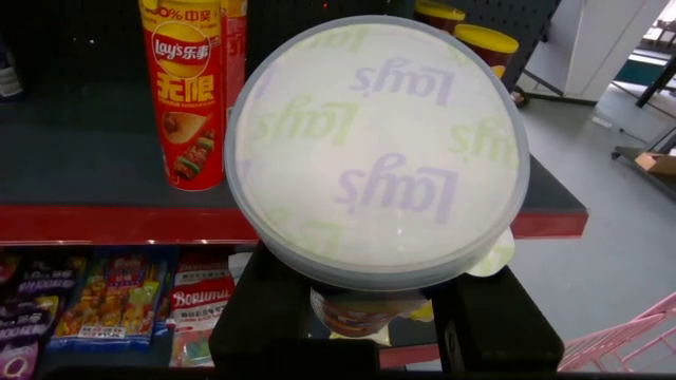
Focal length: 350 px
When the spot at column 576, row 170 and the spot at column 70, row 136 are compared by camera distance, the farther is the spot at column 576, row 170.
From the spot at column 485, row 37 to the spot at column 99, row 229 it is 45.5 cm.
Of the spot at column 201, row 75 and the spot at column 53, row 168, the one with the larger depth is the spot at column 53, row 168.
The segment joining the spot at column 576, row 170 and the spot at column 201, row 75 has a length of 303.6 cm.
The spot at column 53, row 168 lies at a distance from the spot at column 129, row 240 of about 12.8 cm.
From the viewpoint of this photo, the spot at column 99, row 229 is 35.9 cm away.
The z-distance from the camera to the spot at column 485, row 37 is 36.9 cm.
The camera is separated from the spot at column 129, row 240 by 36.8 cm.
